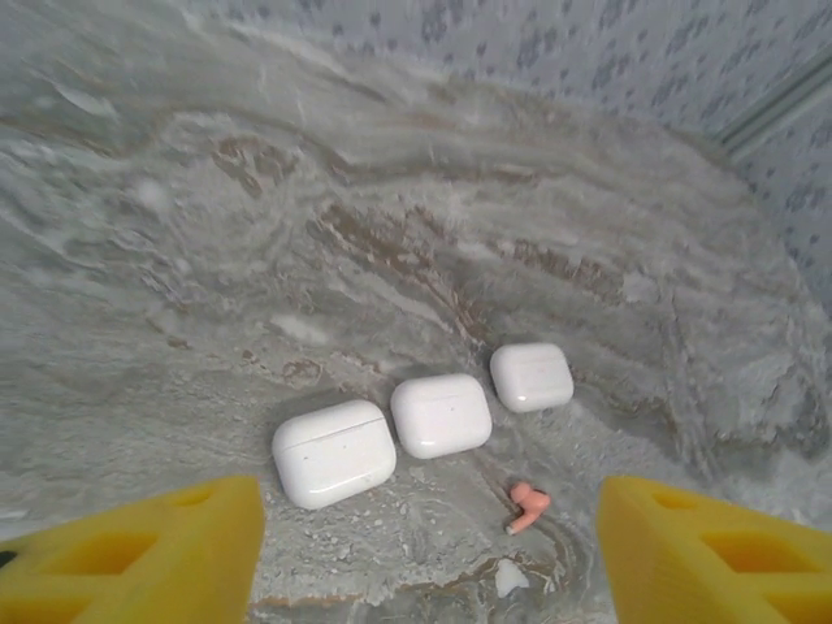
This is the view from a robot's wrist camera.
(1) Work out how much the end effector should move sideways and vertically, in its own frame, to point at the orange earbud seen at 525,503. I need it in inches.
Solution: right 2.4 in; down 6.2 in
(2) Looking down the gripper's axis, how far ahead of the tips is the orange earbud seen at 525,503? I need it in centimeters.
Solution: 14.8 cm
